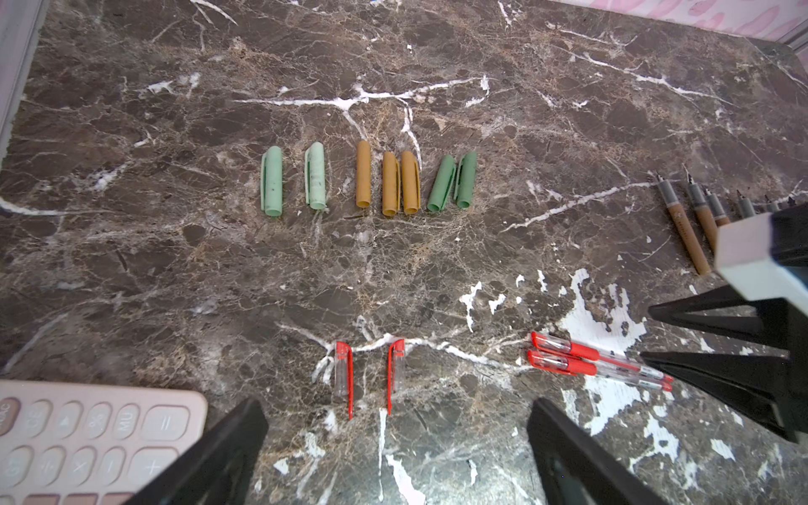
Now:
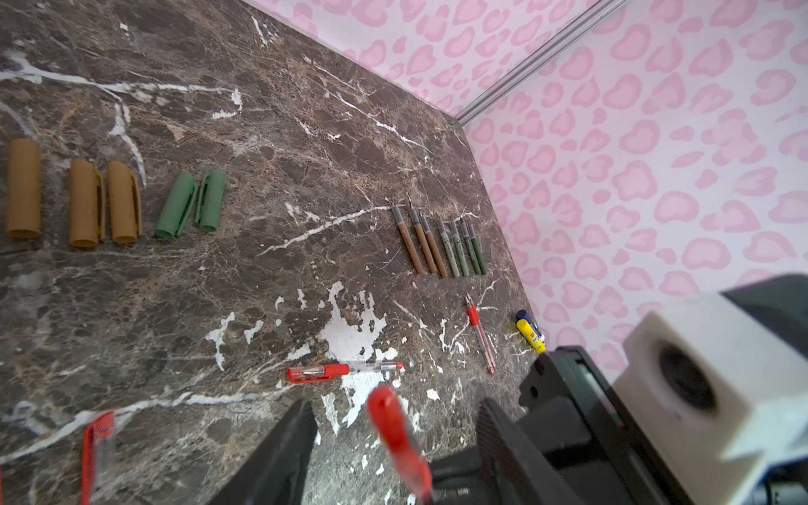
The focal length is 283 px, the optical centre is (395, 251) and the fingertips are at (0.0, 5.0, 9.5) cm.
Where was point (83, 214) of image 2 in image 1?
[389, 191]
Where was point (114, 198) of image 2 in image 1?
[405, 180]
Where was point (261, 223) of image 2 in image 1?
[505, 201]
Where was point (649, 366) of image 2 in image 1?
out of view
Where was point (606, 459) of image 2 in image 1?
out of view
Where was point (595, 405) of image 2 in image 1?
out of view
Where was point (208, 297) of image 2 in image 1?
[461, 265]
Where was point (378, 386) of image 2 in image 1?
[632, 404]
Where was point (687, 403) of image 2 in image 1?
out of view
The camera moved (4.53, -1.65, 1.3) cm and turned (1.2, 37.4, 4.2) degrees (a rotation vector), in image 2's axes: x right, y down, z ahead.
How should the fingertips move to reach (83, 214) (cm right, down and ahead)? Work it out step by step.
Match in image 1: (389, 191)
Lens distortion: small
With the camera's turn undone = (389, 191) rotated by (-1.2, -37.4, -4.2) degrees = (163, 190)
Shift in x = 163 - 83 = 80 px
Pixels from centre = 163 - 395 = -232 px
Depth = (focal length * move right - pixels from centre * move ahead) / shift = (283 * 4.53 - (-232) * 1.3) / 80 = (1281.99 - (-301.6)) / 80 = 1583.59 / 80 = 19.8 cm
Right of the camera = (x - centre x) * depth / focal length = (83 - 395) * 19.8 / 283 = -21.8 cm
Down from the camera = (y - centre y) * depth / focal length = (214 - 251) * 19.8 / 283 = -2.6 cm
From the fingertips = (right, down, depth) - fingertips = (-21.8, -2.6, 19.8) - (0.0, 5.0, 9.5) = (-21.8, -7.6, 10.3) cm
Between the fingers? no
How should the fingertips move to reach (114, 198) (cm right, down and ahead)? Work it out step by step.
Match in image 1: (405, 180)
Lens distortion: small
With the camera's turn undone = (405, 180) rotated by (-1.2, -37.4, -4.2) degrees = (188, 178)
Shift in x = 188 - 114 = 74 px
Pixels from centre = 188 - 395 = -207 px
Depth = (focal length * move right - pixels from centre * move ahead) / shift = (283 * 4.53 - (-207) * 1.3) / 74 = (1281.99 - (-269.1)) / 74 = 1551.09 / 74 = 21.0 cm
Right of the camera ≈ -20.9 cm
Down from the camera ≈ -3.7 cm
From the fingertips = (right, down, depth) - fingertips = (-20.9, -3.7, 21.0) - (0.0, 5.0, 9.5) = (-20.9, -8.7, 11.5) cm
Between the fingers? no
